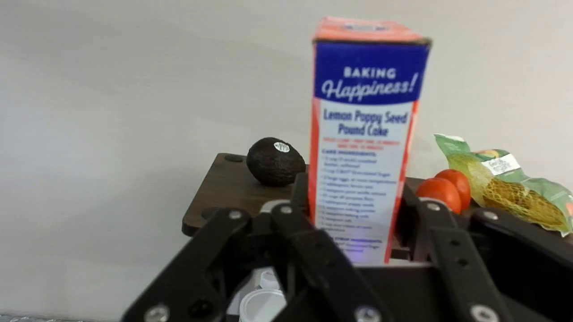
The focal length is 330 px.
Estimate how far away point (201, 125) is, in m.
0.701
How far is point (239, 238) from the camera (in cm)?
11.0
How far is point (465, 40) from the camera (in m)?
0.694
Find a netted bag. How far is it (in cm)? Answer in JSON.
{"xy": [515, 192], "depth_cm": 49.2}
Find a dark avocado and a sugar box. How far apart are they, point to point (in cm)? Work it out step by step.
Dark avocado: pixel (275, 163), depth ≈ 44.8 cm
Sugar box: pixel (365, 143), depth ≈ 12.0 cm
Gap across the image ≈ 4.7 cm
Depth gap = 44.8 - 12.0 = 32.8 cm
Straight-line distance = √(gap across the image² + depth gap²) = √(4.7² + 32.8²) = 33.1 cm
